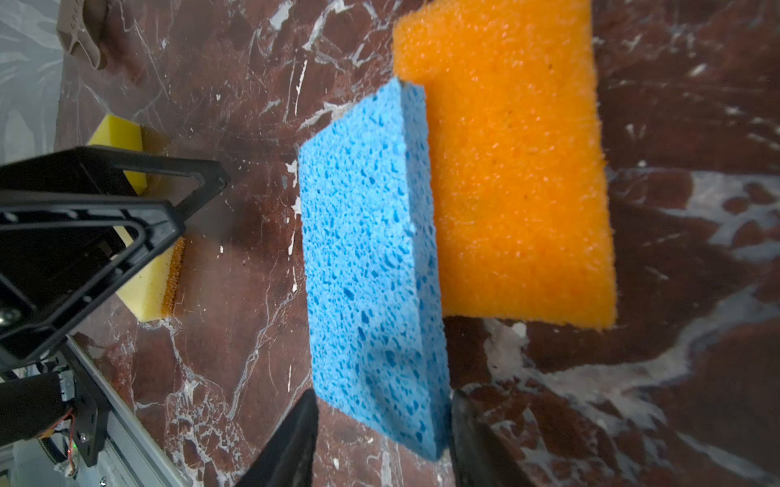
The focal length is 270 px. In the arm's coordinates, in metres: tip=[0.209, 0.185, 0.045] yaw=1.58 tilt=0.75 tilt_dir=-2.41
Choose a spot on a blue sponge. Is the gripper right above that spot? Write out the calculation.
Blue sponge: pixel (367, 200)
Where the gripper would land: (385, 394)
Offset right in the image: about -0.005 m
Offset up in the image: about 0.067 m
Image right, in the arm's axes = (cos(yaw), sin(yaw)) = (cos(1.58), sin(1.58)) = (-0.009, 1.000)
Image up, in the arm's axes = (-sin(yaw), cos(yaw)) = (-1.000, -0.009)
Move = offset right * image right + offset up * image up = -0.005 * (-0.009, 1.000) + 0.067 * (-1.000, -0.009) = (-0.067, -0.006) m
New position = tip + move = (0.209, 0.185) + (-0.067, -0.006) = (0.142, 0.179) m
Length of the move = sqrt((-0.067)^2 + (-0.006)^2) = 0.067 m
Lined up (within 0.02 m)? 0.067 >= 0.02, so no
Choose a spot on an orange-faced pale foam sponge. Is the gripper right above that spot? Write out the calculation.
Orange-faced pale foam sponge: pixel (499, 58)
Where the gripper would land: (385, 394)
Offset right in the image: about 0.040 m
Offset up in the image: about 0.111 m
Image right, in the arm's axes = (cos(yaw), sin(yaw)) = (cos(1.58), sin(1.58)) = (-0.009, 1.000)
Image up, in the arm's axes = (-sin(yaw), cos(yaw)) = (-1.000, -0.009)
Move = offset right * image right + offset up * image up = 0.040 * (-0.009, 1.000) + 0.111 * (-1.000, -0.009) = (-0.111, 0.039) m
New position = tip + move = (0.209, 0.185) + (-0.111, 0.039) = (0.098, 0.224) m
Length of the move = sqrt((-0.111)^2 + 0.039^2) = 0.118 m
Lined up (within 0.02 m)? 0.118 >= 0.02, so no
